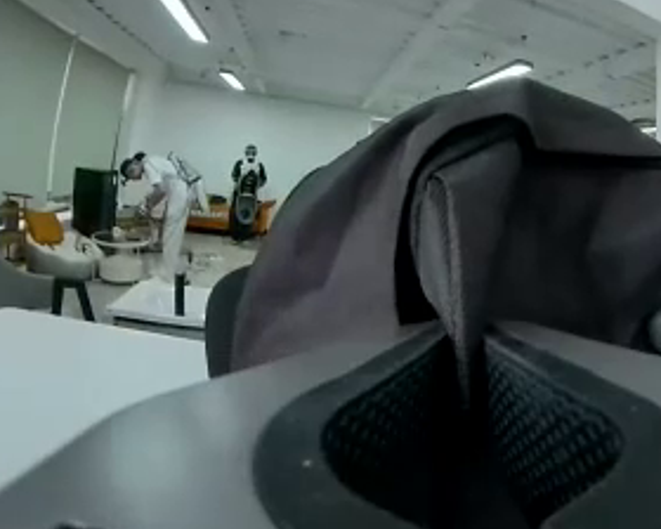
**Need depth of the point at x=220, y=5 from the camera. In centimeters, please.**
284.2 cm

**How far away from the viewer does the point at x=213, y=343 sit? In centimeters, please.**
48.8 cm

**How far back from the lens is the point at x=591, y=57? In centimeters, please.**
248.1 cm

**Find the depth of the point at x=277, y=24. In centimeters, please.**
325.0 cm

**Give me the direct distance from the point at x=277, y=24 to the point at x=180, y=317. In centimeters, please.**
312.3 cm

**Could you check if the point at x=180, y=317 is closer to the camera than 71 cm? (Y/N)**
N

